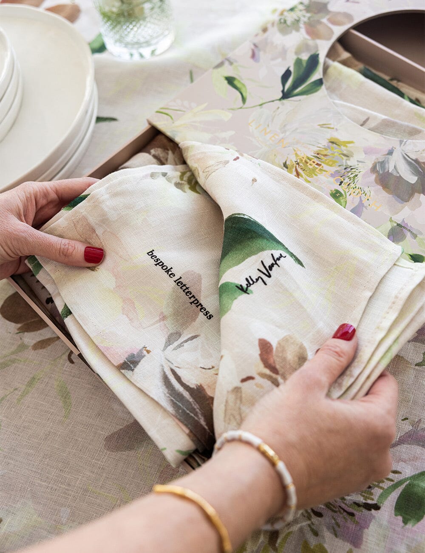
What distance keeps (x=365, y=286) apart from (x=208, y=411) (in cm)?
18

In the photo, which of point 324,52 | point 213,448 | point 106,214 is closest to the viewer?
point 213,448

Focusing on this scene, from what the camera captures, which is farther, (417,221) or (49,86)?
(49,86)

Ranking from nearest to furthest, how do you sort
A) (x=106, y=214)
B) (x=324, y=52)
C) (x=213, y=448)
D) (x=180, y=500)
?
(x=180, y=500) → (x=213, y=448) → (x=106, y=214) → (x=324, y=52)

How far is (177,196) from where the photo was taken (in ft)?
1.68

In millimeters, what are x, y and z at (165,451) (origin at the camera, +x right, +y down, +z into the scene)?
(-40, 148, 389)

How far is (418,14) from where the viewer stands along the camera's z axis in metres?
0.68

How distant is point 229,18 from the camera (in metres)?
0.80

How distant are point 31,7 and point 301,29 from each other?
1.37 ft

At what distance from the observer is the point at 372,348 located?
40cm

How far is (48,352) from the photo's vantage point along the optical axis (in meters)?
0.55

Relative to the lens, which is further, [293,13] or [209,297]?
[293,13]

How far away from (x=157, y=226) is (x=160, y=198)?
0.04m

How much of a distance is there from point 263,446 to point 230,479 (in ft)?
0.11

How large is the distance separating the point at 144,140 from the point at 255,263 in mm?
271

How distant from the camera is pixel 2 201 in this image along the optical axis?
50 centimetres

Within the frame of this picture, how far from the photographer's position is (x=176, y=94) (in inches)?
28.9

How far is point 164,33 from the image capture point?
754mm

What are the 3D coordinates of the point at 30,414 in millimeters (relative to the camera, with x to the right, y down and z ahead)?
(-200, 151, 506)

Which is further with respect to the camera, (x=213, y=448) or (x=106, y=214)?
(x=106, y=214)

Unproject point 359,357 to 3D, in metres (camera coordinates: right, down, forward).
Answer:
(0.13, 0.07, 0.40)

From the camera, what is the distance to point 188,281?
47cm

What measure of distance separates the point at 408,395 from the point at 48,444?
371mm
